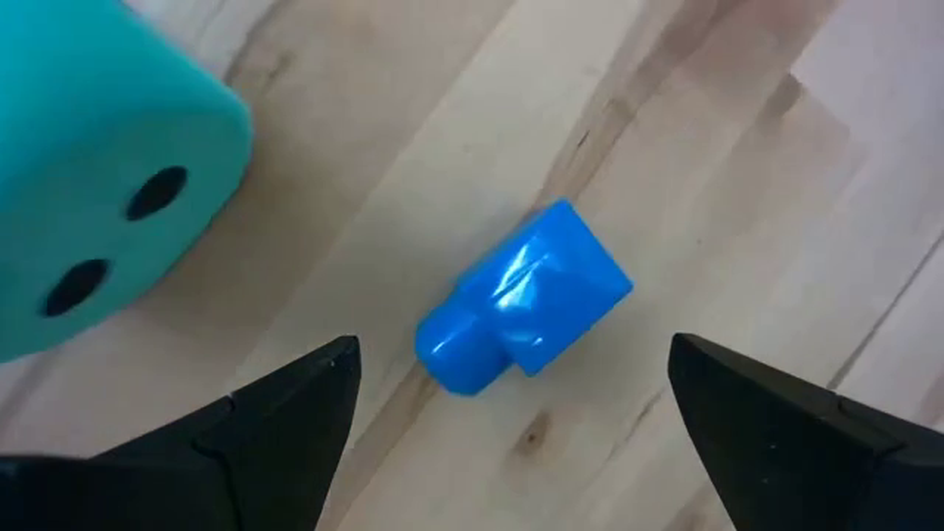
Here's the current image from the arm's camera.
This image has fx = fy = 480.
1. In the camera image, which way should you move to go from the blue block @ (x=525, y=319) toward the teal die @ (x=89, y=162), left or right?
left
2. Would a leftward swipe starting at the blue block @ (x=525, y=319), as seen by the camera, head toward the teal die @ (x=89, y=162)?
yes
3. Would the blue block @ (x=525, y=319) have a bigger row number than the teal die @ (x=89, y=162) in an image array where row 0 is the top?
yes
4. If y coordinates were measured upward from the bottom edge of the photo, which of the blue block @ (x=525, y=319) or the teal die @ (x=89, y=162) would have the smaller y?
the blue block
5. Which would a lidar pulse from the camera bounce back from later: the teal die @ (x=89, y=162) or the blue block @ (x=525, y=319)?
the blue block
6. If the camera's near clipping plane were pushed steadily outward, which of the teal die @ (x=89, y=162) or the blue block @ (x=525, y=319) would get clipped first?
the teal die
